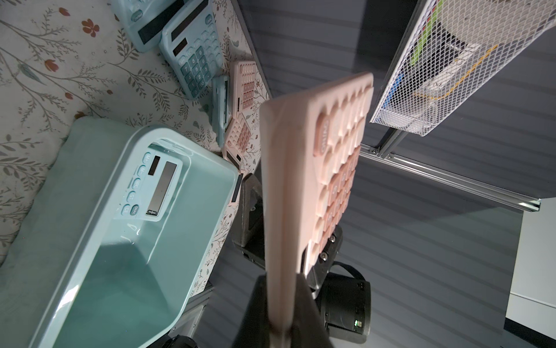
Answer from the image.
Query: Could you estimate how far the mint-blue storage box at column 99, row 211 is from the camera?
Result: Roughly 17.5 cm.
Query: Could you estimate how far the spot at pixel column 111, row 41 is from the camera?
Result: Roughly 25.3 cm.
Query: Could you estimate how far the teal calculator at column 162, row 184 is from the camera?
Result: Roughly 35.4 cm.
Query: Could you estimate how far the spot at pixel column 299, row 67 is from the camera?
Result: Roughly 55.6 cm.
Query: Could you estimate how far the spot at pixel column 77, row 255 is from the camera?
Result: Roughly 17.1 cm.
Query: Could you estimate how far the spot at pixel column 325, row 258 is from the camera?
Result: Roughly 17.3 cm.
